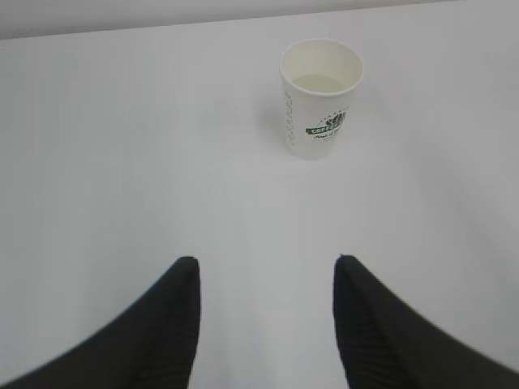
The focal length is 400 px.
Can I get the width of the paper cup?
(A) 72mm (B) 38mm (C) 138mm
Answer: (A) 72mm
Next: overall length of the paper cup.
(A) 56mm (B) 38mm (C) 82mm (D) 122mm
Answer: (D) 122mm
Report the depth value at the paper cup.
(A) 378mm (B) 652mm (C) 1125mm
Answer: (A) 378mm
